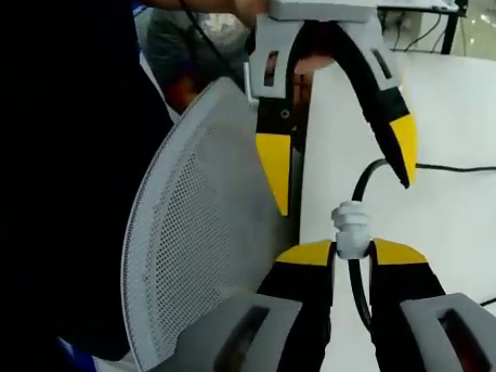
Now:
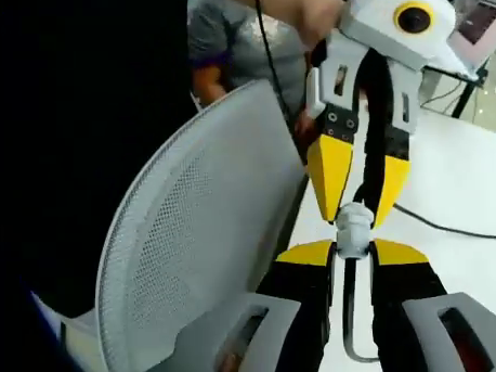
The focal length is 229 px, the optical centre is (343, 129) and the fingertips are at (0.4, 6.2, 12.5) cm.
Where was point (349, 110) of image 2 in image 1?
[282, 98]
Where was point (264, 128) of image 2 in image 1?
[239, 123]
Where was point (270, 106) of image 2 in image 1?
[238, 101]
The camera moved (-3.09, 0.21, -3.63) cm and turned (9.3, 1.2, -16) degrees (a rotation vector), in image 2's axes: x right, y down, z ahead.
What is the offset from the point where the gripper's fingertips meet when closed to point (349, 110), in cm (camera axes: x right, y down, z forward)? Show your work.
Same point in image 1: (282, 98)
Lens distortion: small
Without the rotation = (282, 98) rotated by (-9.3, -1.2, 16) degrees = (284, 119)
Disparity in x = 284 - 349 = -65 px
Pixels from centre = 284 - 343 = -59 px
Depth = (focal length * move right - pixels from centre * move ahead) / disparity = (229 * (-3.09) - (-59) * (-3.63)) / (-65) = (-707.61 - 214.17) / (-65) = -921.78 / (-65) = 14.2 cm
Right of the camera = (x - centre x) * depth / focal length = (349 - 343) * 14.2 / 229 = 0.4 cm
Down from the camera = (y - centre y) * depth / focal length = (110 - 129) * 14.2 / 229 = -1.2 cm
Offset = (right, down, depth) - fingertips = (0.4, -1.2, 14.2) - (0.4, 6.2, 12.5) = (0.0, -7.4, 1.7) cm
Between the fingers? no
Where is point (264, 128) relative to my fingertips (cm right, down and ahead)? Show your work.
Same point in image 1: (239, 123)
Lens distortion: too large to triangulate
Depth: about 31.5 cm
Right of the camera: about -11.3 cm
Down from the camera: about -0.1 cm
Offset = (right, down, depth) - fingertips = (-11.3, -0.1, 31.5) - (0.4, 6.2, 12.5) = (-11.7, -6.3, 19.0) cm
Between the fingers? no
